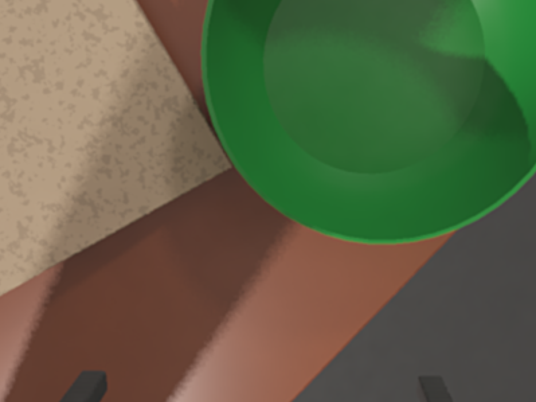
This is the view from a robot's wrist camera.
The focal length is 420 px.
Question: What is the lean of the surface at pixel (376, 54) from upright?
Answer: Around 90 deg

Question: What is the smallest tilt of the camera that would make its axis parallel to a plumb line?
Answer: Around 19 deg

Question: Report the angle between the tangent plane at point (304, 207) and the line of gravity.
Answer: Around 6 deg

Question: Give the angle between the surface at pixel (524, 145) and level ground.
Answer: Around 84 deg

